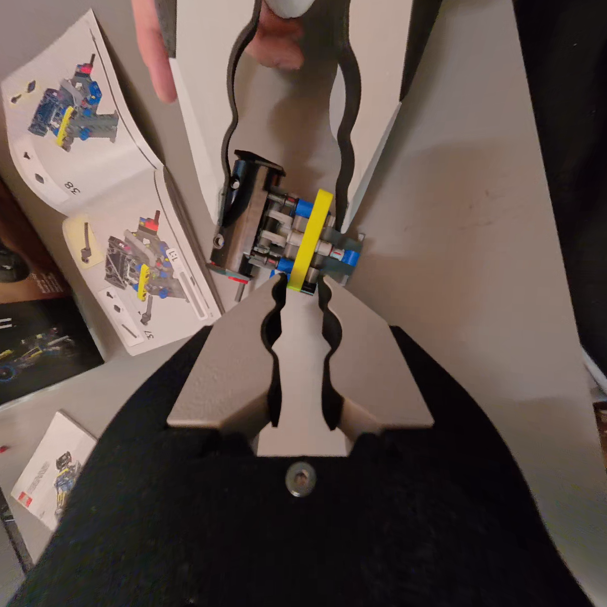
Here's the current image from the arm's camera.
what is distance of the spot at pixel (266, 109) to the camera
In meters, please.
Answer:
0.188
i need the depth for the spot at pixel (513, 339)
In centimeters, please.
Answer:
18.1
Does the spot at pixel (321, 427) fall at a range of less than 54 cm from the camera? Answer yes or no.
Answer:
Yes.
